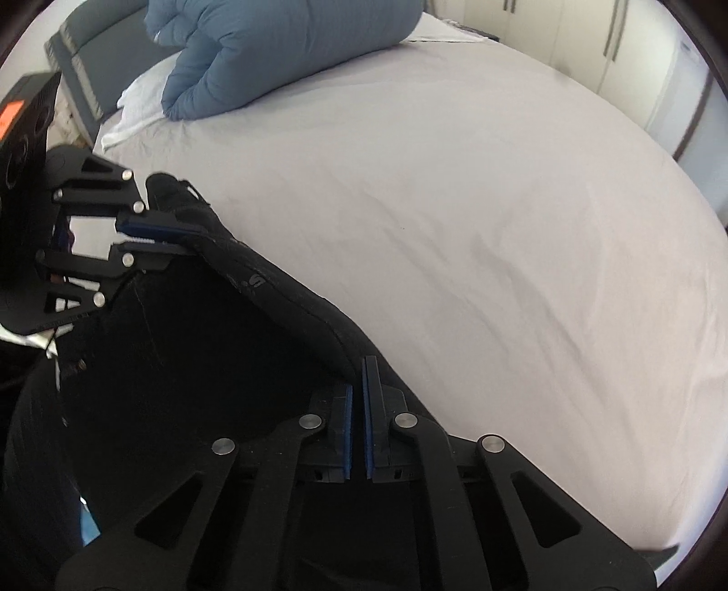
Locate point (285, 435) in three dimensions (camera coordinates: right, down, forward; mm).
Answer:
(-22, 39, 74)

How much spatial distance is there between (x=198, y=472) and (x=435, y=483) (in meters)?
0.061

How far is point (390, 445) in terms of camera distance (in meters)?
0.077

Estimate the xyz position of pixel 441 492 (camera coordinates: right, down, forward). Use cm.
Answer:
(2.0, 4.5, 5.3)

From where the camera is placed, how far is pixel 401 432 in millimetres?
78

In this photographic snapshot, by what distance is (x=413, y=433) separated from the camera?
0.076 meters

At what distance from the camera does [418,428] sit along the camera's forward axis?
0.257 ft

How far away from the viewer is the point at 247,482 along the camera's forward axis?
0.061 meters

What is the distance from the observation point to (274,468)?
6.0cm

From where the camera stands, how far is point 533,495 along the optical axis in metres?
0.053

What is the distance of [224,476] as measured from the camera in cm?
5.5

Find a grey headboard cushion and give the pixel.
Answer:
(81, 63)
